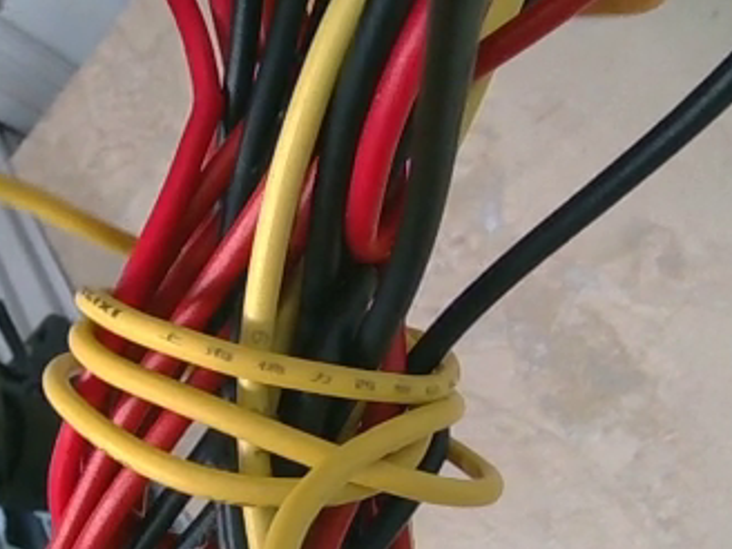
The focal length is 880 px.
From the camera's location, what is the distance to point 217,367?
0.255 ft

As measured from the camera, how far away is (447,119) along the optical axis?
7.2cm

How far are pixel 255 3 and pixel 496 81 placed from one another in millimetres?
353

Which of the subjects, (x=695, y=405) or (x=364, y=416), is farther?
(x=695, y=405)

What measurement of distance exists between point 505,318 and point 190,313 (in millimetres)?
312

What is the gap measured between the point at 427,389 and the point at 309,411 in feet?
0.04

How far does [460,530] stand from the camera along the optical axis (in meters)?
0.37

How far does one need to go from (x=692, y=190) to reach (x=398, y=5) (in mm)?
317

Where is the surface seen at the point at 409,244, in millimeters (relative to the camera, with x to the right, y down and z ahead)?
(4, -3, 79)

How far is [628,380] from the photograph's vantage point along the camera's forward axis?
13.86 inches

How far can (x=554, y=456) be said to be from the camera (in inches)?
14.05

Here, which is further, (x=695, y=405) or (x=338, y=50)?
(x=695, y=405)

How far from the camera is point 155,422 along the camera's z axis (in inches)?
3.34

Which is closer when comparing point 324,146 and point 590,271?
point 324,146

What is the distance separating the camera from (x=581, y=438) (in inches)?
13.92

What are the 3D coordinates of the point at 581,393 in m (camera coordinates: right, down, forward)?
(0.086, 0.049, 0.359)

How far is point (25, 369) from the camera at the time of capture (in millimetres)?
525

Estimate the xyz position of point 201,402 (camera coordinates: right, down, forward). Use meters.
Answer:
(-0.015, 0.012, 0.078)

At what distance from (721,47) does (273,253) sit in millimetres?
345

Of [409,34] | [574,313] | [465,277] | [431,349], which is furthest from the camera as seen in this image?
[465,277]

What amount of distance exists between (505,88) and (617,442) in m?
0.17

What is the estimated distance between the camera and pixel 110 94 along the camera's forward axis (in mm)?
590

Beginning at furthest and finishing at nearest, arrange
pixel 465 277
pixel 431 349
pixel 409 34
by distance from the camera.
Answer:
pixel 465 277
pixel 431 349
pixel 409 34
